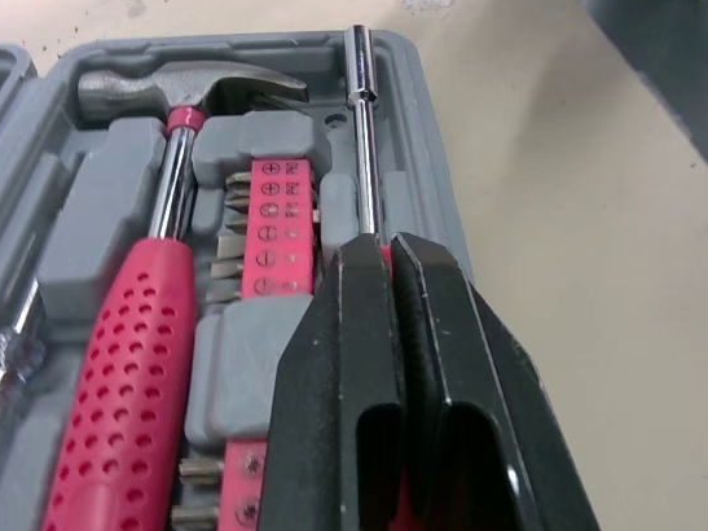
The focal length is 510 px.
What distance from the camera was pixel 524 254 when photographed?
0.431 ft

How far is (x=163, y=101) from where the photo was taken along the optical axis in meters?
0.157

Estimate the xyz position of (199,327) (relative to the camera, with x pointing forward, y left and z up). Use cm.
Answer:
(10.7, 3.2, -1.3)

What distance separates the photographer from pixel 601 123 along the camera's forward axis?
170mm

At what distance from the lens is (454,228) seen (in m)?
0.123

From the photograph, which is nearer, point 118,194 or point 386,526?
point 386,526

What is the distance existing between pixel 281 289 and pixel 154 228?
0.131ft

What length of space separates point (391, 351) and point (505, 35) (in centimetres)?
19.8

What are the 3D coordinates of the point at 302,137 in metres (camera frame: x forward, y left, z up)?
(0.136, 0.014, 0.034)

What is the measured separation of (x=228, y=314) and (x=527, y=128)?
121 millimetres

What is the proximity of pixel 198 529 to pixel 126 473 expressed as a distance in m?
0.016

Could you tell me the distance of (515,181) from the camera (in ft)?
0.497

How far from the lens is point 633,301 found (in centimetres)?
12.1

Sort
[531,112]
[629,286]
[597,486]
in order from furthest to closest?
[531,112], [629,286], [597,486]

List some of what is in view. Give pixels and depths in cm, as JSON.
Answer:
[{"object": "pink bit strip", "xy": [276, 224], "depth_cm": 12.2}, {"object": "hammer", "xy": [126, 382], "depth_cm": 9.4}]

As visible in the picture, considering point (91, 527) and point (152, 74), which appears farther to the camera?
point (152, 74)

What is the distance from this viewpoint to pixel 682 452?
96 millimetres

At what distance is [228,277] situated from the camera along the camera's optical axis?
12.0 cm
